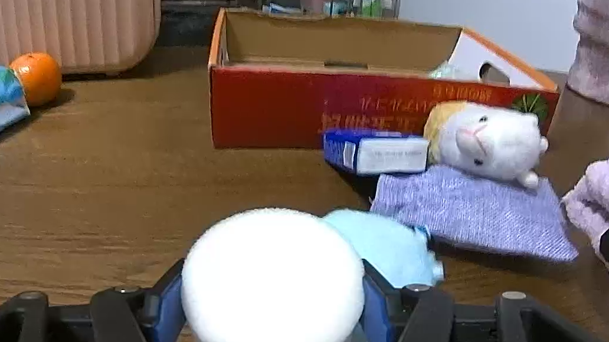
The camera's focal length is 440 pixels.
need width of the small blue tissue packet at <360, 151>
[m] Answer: 0.030
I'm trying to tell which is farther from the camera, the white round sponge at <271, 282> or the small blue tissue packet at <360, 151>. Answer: small blue tissue packet
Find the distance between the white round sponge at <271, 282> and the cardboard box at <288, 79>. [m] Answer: 0.235
